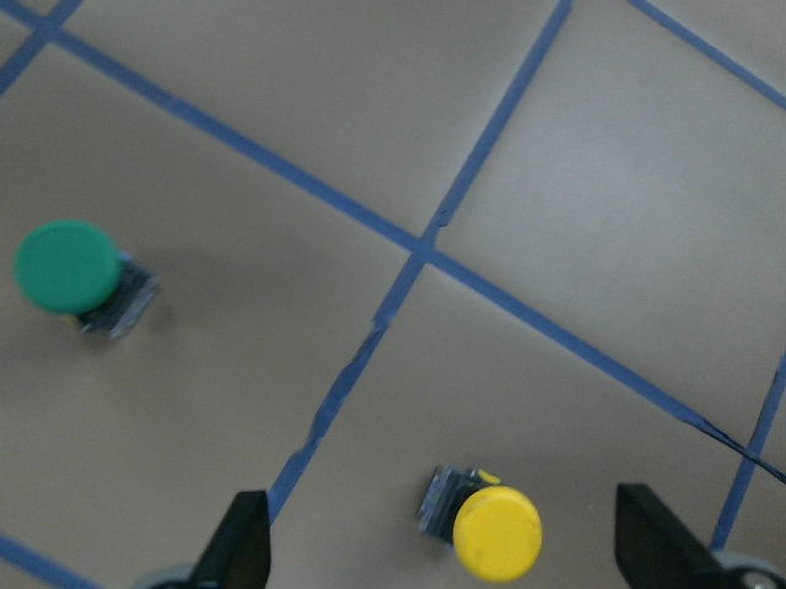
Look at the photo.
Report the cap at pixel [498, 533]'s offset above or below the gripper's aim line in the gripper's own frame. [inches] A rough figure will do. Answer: 2 down
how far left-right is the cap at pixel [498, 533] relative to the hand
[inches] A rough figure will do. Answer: 1 to the right
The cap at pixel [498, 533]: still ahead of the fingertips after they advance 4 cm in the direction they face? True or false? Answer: True.
